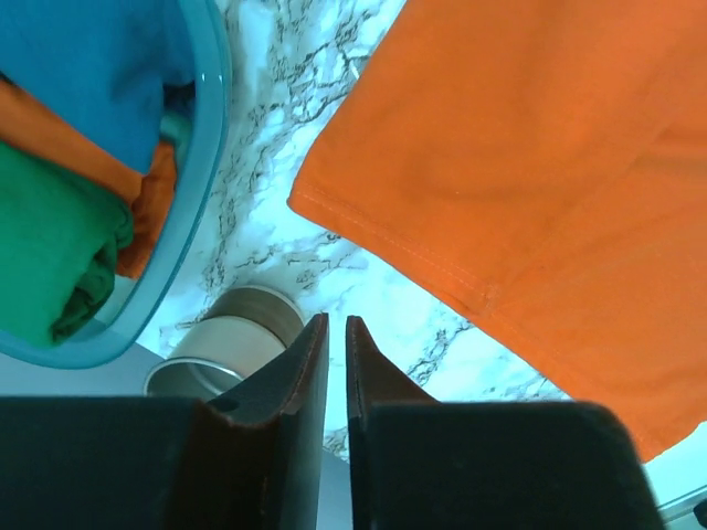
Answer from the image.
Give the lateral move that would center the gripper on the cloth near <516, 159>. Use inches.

right: 3.4 in

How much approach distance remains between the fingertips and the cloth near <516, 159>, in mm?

99 mm

